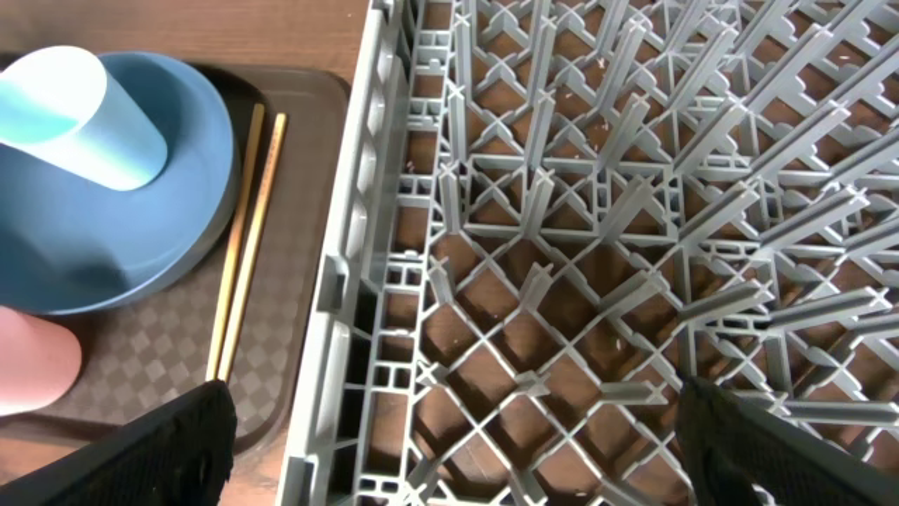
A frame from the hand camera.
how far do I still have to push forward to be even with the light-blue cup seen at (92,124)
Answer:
~212 millimeters.
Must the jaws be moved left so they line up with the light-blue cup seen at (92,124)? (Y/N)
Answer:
Y.
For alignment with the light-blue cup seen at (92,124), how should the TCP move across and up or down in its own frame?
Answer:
219 millimeters left; 27 millimeters up.
